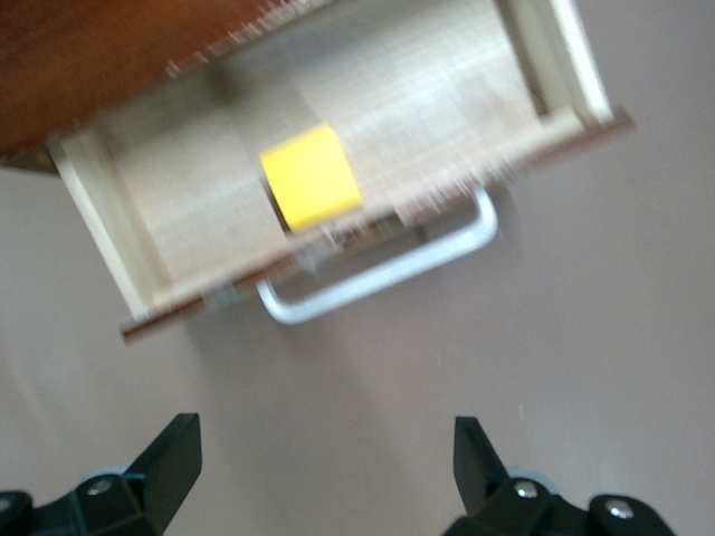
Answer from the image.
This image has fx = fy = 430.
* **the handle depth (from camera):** 291 mm
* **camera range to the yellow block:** 267 mm
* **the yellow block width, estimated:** 50 mm
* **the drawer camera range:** 304 mm
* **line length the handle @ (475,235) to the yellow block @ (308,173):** 117 mm
